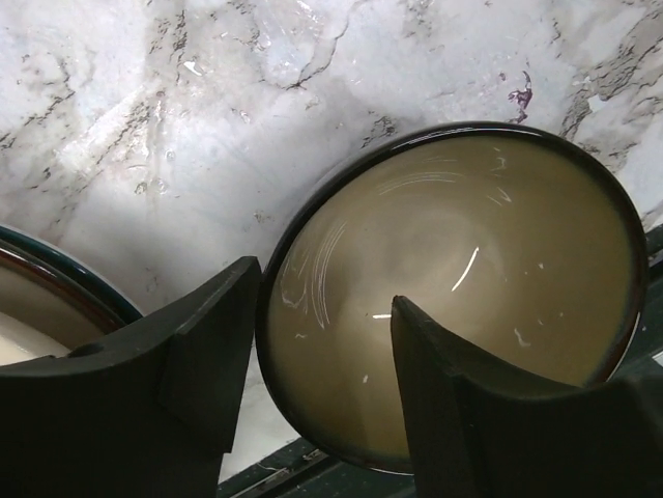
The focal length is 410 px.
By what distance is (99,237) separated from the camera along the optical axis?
0.17 metres

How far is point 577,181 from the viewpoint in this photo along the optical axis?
0.407ft

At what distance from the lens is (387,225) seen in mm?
160

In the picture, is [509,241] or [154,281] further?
[154,281]

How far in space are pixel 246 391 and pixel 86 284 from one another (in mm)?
97

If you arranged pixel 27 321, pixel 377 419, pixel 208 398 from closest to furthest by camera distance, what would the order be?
pixel 208 398, pixel 27 321, pixel 377 419

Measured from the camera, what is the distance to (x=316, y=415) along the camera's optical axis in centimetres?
14.4

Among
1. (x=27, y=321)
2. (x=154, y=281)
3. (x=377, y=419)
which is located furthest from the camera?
(x=154, y=281)

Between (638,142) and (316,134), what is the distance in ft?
0.47

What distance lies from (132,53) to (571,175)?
6.12 inches

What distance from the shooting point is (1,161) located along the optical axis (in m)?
0.15

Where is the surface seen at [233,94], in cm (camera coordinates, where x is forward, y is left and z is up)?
(15.5, 3.9, 6.1)

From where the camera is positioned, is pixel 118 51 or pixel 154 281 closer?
pixel 118 51

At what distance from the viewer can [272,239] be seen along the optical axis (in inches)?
7.00

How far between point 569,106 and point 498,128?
89 mm

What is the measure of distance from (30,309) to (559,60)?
21.5cm

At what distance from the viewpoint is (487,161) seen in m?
0.13

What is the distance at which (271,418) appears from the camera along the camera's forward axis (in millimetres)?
215

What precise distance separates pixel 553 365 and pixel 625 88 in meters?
0.12

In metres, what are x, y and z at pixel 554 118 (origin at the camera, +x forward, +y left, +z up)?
(0.171, -0.094, 0.057)

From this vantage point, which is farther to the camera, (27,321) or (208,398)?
(27,321)

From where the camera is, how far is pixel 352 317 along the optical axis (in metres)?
0.17

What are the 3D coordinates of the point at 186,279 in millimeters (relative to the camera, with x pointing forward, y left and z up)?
(180, 66, -11)
